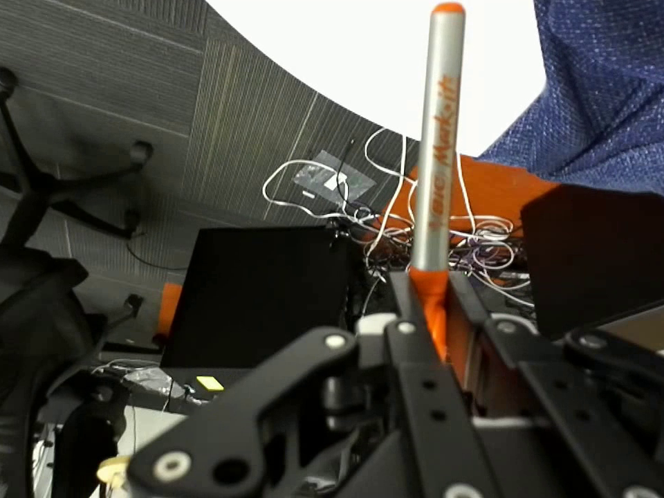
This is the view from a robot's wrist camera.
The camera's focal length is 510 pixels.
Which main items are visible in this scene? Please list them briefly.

Gripper, marker, cables, blue cloth, white surface, black panels, office chair, carpet

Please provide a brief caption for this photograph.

Robotic gripper holding a marker above cluttered cables

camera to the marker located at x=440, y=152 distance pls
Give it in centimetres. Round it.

Roughly 15cm.

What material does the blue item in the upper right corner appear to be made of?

Woven fabric

